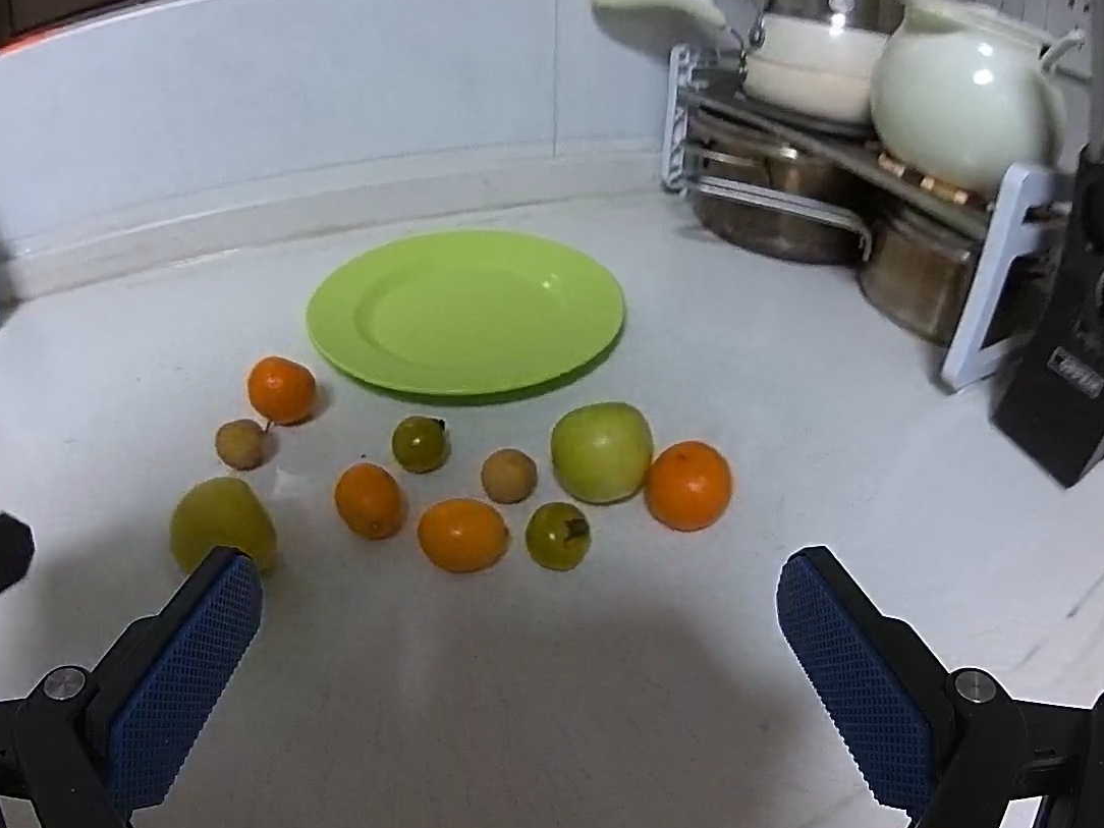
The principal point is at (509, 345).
Prompt: Assuming the axes x forward, y right, z up, what is the location of the green apple in inches relative to the camera?
Response: (11.1, 1.4, -1.6)

